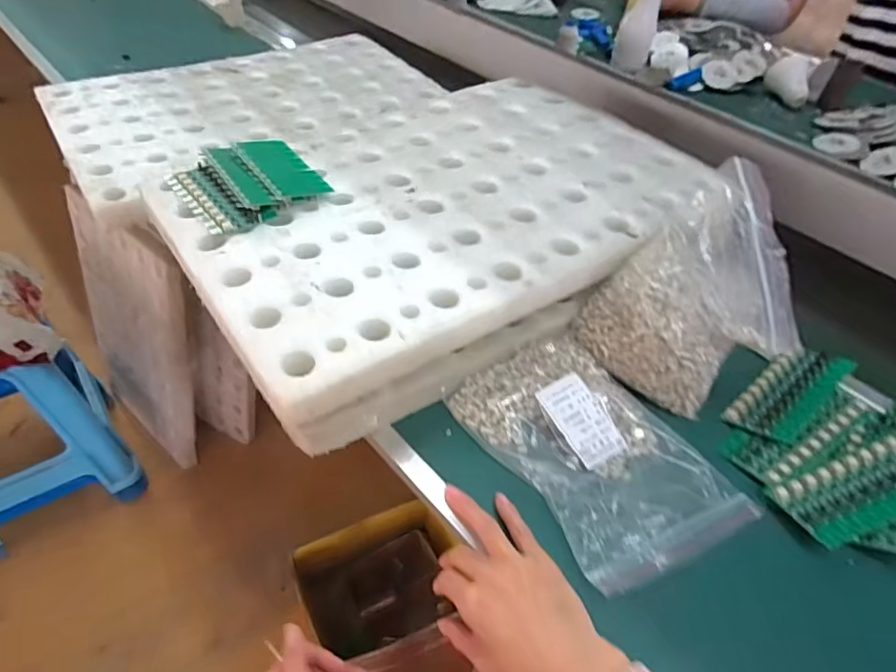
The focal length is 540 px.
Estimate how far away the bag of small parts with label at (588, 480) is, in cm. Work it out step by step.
Endpoints: (518, 352), (690, 562)
Real size: about 23.6 cm
Apparent size = sqrt((690 - 518)^2 + (562 - 352)^2) = 271 px
Distance = focal length * real size / apparent size = 540 * 23.6 / 271 = 47.0 cm
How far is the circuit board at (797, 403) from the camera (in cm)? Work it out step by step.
Endpoints: (722, 421), (855, 366)
Real size: about 13.7 cm
Apparent size = sqrt((855 - 722)^2 + (421 - 366)^2) = 144 px
Distance = focal length * real size / apparent size = 540 * 13.7 / 144 = 51.4 cm
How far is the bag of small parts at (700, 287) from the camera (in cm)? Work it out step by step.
Endpoints: (579, 342), (758, 168)
Real size: about 22.2 cm
Apparent size = sqrt((758 - 579)^2 + (342 - 168)^2) = 250 px
Distance = focal length * real size / apparent size = 540 * 22.2 / 250 = 48.0 cm
